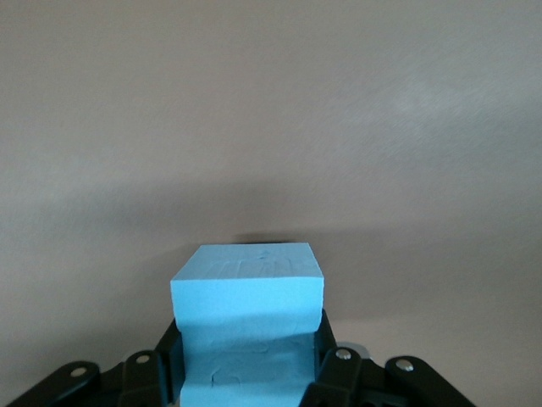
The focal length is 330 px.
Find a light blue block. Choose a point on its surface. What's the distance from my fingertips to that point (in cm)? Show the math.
Where the fingertips would meet: at (251, 324), depth ≈ 16.4 cm
Light blue block: at (249, 300), depth ≈ 12.9 cm
Forward = object depth − fingertip depth = 12.9 − 16.4 = -3.5 cm
Right of the fingertips ≈ 0.2 cm
Down from the fingertips ≈ -2.2 cm
Distance = √(forward² + right² + down²) = √((-3.5)² + 0.2² + (-2.2)²) = 4.1 cm
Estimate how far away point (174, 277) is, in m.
0.132
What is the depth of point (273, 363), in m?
0.132
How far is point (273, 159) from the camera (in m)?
0.206
